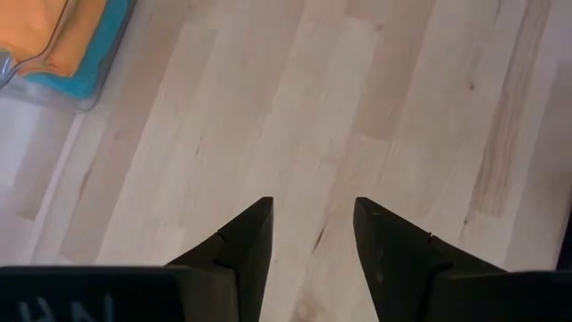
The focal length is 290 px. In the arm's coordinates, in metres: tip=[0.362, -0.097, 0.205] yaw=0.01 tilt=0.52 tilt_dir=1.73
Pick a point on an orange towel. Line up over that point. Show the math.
Orange towel: pixel (60, 63)
Going straight down, the gripper lands at: (314, 214)
Gap right in the picture ≈ -0.262 m
Gap up in the picture ≈ 0.153 m
Picture right, in the arm's axes = (cos(yaw), sin(yaw)) = (cos(0.01), sin(0.01)) = (1.000, 0.010)
Picture up, in the arm's axes = (-sin(yaw), cos(yaw)) = (-0.010, 1.000)
Move = gap right × picture right + gap up × picture up = -0.262 × (1.000, 0.010) + 0.153 × (-0.010, 1.000) = (-0.264, 0.150) m
New position = tip + move = (0.362, -0.097) + (-0.264, 0.150) = (0.098, 0.053) m
Length of the move = √((-0.264)² + 0.150²) = 0.304 m
Lined up already (within 0.02 m)? 0.304 ≥ 0.02, so no
